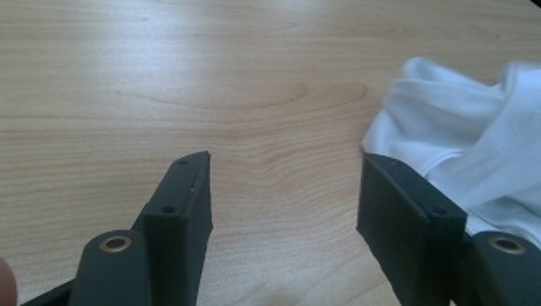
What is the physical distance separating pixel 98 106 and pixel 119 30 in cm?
5.6

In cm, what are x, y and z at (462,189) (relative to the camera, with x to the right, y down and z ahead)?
(8.7, 1.7, 16.6)

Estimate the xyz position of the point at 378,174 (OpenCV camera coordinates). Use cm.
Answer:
(2.5, 0.5, 8.6)

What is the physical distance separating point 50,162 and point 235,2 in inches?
6.35

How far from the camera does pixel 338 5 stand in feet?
0.921

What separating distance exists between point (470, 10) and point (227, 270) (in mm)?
381

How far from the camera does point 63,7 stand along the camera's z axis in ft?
0.581

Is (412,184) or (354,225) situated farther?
(354,225)

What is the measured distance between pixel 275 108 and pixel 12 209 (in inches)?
4.57

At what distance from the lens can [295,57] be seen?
0.214m

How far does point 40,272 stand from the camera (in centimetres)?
9.9

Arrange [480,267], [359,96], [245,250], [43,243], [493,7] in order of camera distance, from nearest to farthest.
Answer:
1. [480,267]
2. [43,243]
3. [245,250]
4. [359,96]
5. [493,7]

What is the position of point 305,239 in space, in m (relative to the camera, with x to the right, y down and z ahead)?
(0.013, 0.032, 0.135)

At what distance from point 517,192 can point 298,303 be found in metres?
0.118

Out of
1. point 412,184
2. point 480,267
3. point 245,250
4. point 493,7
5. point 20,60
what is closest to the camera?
point 480,267

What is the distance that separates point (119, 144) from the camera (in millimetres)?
136

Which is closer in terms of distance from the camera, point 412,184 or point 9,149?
point 412,184

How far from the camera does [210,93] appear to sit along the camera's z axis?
0.171 metres

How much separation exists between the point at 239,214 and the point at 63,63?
102 mm

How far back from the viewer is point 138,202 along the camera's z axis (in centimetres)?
12.3

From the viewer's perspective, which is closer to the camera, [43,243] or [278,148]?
[43,243]

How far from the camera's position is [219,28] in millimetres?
208

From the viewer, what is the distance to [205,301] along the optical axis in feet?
0.358
